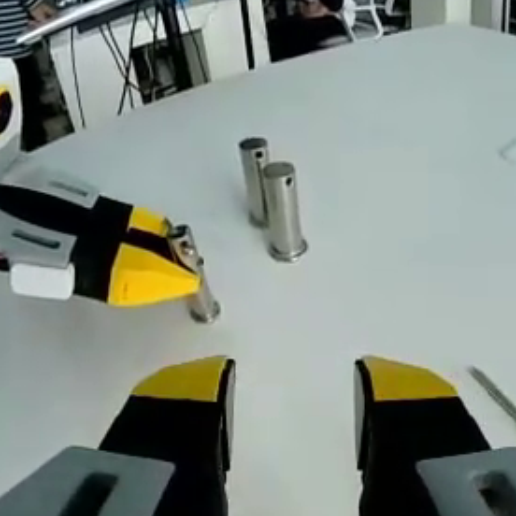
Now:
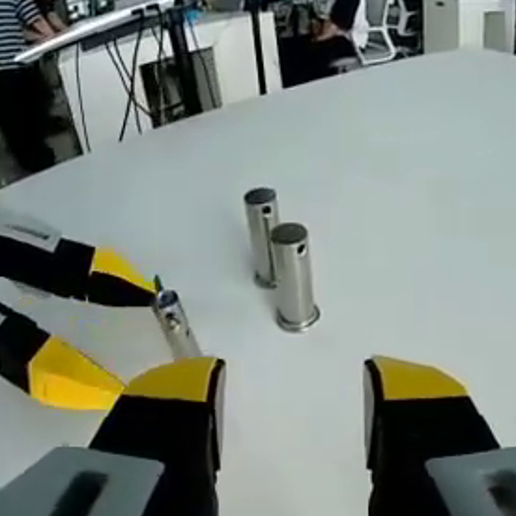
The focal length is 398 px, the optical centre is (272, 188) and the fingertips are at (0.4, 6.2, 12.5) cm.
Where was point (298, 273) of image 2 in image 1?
[287, 206]
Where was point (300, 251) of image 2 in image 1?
[288, 184]
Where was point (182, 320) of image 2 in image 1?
[194, 246]
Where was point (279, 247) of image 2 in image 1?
[270, 182]
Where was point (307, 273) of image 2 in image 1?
[295, 207]
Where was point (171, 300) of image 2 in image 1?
[183, 231]
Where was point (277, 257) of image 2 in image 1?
[269, 192]
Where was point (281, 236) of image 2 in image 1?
[271, 172]
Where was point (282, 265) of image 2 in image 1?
[273, 200]
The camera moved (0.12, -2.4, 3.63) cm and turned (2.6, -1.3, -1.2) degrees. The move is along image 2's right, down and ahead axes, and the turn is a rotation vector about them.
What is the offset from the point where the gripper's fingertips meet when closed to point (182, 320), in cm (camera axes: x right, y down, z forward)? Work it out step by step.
Match in image 1: (194, 246)
Lens distortion: too large to triangulate
Depth by eye ≈ 17.1 cm
Right of the camera ≈ -4.1 cm
Down from the camera ≈ 6.0 cm
Offset = (right, down, depth) - fingertips = (-4.1, 6.0, 17.1) - (0.4, 6.2, 12.5) = (-4.5, -0.2, 4.6) cm
Between the fingers? no
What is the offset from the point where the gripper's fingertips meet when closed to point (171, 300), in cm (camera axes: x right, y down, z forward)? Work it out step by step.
Match in image 1: (183, 231)
Lens distortion: too large to triangulate
Depth by eye ≈ 16.9 cm
Right of the camera ≈ -4.5 cm
Down from the camera ≈ 5.0 cm
Offset = (right, down, depth) - fingertips = (-4.5, 5.0, 16.9) - (0.4, 6.2, 12.5) = (-4.9, -1.2, 4.4) cm
Between the fingers? no
